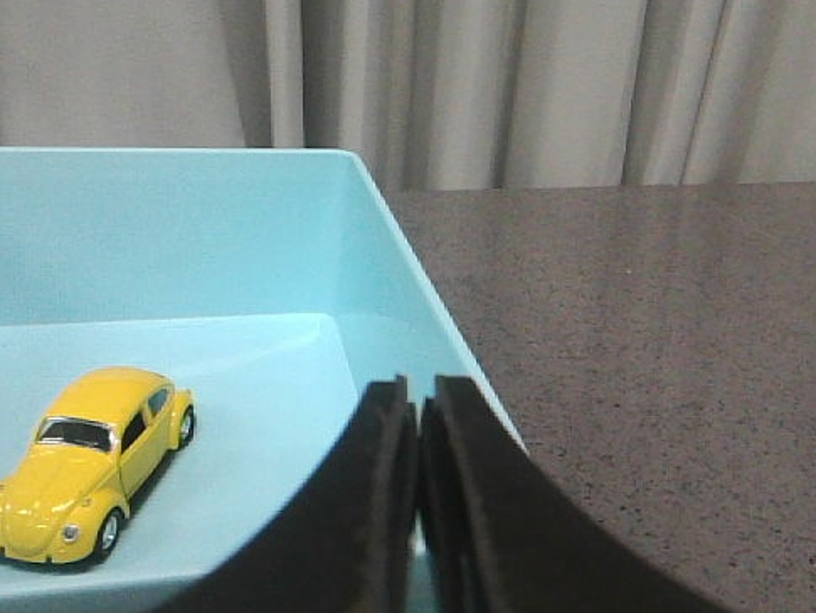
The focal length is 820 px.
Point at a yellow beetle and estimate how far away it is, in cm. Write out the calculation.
Position in the image: (59, 512)
Edges: (22, 560), (154, 373)
Size in pixels = √((154 − 22)² + (560 − 373)²) = 229 px
Real size ≈ 8.4 cm
Depth = focal length × real size / size in pixels = 820 × 8.4 / 229 = 30.1 cm
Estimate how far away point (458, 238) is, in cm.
62.6
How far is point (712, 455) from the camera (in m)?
0.388
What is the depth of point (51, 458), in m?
0.298
